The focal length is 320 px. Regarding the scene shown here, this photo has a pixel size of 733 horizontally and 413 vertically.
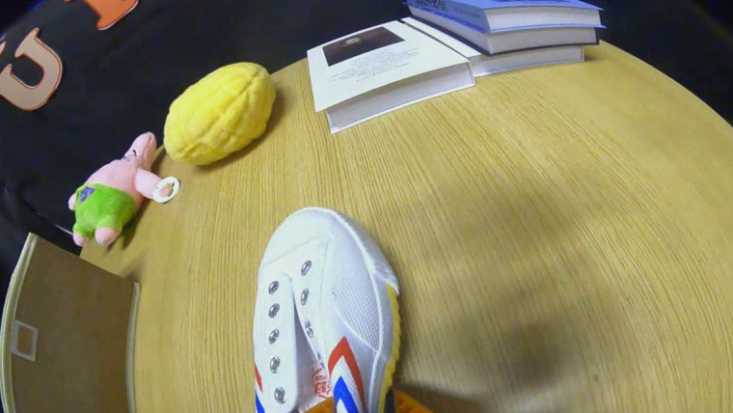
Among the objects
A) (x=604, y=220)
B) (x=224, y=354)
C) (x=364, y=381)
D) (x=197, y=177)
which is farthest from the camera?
(x=197, y=177)

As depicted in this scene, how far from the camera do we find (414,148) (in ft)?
0.865

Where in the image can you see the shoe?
(318, 311)

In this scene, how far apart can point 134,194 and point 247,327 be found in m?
0.368

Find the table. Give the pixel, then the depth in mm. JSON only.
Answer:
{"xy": [559, 225], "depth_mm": 174}

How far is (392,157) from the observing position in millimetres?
266

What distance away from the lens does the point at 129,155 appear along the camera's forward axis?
1.548ft

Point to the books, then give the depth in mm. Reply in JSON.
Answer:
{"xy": [453, 46], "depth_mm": 292}

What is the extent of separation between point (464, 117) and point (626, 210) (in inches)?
6.38

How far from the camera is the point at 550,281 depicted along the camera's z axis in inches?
6.11

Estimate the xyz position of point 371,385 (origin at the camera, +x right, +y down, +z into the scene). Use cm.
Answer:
(0.2, 8.3, 11.0)

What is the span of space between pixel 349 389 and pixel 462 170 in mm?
187

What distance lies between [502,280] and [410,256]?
0.062m

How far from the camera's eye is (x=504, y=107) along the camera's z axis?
0.256 meters

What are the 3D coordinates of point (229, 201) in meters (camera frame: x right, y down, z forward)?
(-0.151, -0.012, 0.328)

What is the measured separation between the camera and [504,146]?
230mm

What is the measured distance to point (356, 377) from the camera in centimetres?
11.0

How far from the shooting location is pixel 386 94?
28.7cm

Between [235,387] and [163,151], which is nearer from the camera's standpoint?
[235,387]

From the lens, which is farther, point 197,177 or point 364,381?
point 197,177
